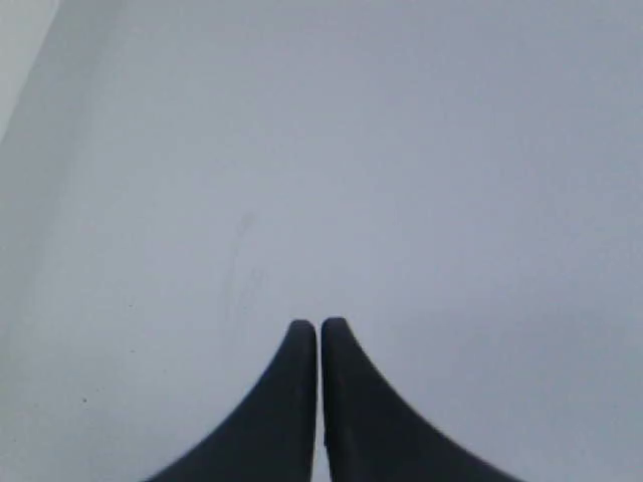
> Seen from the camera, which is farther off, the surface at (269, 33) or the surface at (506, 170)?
The surface at (269, 33).
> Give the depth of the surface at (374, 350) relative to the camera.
About 40.5 cm.
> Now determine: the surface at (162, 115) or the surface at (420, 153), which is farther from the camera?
The surface at (162, 115).
